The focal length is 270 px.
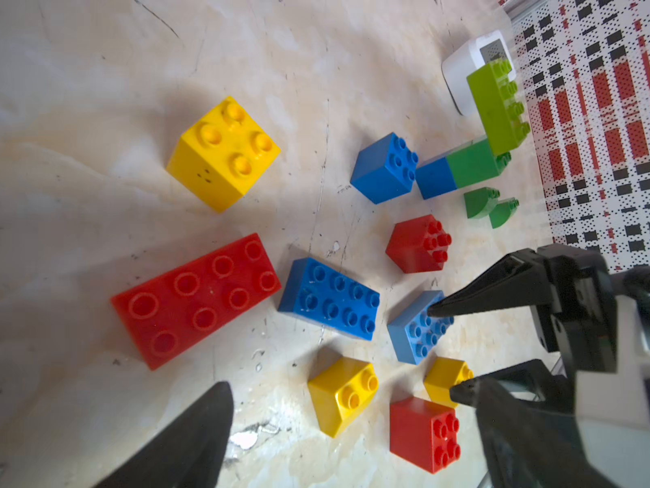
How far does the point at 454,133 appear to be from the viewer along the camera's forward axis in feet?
1.12

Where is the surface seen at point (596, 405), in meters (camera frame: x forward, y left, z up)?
(0.087, -0.096, -0.053)

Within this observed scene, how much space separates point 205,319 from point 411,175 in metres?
0.16

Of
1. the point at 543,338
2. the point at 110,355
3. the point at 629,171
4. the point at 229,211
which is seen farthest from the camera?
the point at 629,171

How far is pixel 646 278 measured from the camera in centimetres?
14.5

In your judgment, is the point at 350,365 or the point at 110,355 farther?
the point at 350,365

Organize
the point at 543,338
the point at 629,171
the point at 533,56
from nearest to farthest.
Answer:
the point at 543,338
the point at 629,171
the point at 533,56

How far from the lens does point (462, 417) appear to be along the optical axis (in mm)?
268

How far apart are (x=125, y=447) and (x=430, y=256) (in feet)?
0.65

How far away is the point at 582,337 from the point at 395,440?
0.14 metres

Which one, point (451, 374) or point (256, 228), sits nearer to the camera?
point (256, 228)

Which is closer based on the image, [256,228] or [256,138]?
[256,138]

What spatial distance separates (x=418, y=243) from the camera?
208 millimetres

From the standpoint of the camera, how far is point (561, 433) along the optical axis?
5.87 inches

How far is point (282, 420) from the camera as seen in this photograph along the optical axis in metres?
0.16

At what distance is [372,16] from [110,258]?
29.6 centimetres

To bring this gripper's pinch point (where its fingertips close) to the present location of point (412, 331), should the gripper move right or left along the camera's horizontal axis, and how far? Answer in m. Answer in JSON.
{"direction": "right", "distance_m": 0.059}

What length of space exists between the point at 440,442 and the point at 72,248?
0.23m

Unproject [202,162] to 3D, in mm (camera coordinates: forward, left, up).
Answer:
(124, 52, 33)

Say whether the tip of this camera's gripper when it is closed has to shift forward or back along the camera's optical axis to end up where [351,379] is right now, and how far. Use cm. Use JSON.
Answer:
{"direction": "forward", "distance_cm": 6.5}

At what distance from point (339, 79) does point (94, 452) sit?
0.26m

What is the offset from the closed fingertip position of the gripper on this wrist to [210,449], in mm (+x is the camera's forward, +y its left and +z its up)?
(-8, 45, -9)

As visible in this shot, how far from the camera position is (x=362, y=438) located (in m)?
0.19

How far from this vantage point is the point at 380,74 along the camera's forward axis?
0.866ft

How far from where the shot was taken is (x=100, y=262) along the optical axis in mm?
127

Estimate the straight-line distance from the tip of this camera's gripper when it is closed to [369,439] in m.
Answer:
0.13

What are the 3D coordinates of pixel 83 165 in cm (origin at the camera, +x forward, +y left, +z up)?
(12.9, 10.2, 3.2)
